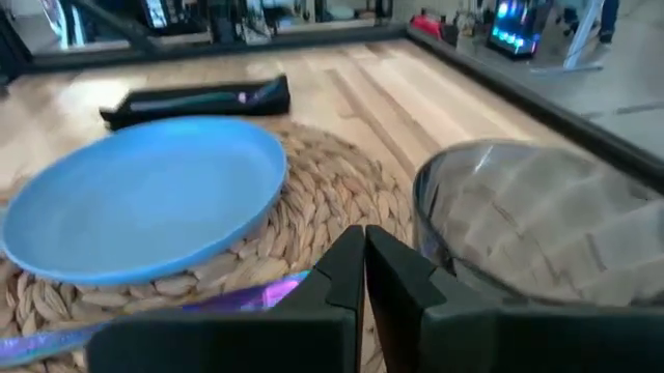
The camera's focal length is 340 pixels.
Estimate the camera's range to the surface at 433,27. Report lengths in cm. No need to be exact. I'd say 297 cm.
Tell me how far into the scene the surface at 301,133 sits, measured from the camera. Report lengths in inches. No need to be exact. Estimated at 15 in.
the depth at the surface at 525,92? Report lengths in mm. 449 mm from the camera.
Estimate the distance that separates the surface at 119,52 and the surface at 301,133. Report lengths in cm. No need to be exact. Roughly 48 cm.
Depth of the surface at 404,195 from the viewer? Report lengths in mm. About 297 mm.
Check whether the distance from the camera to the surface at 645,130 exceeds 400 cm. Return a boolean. false
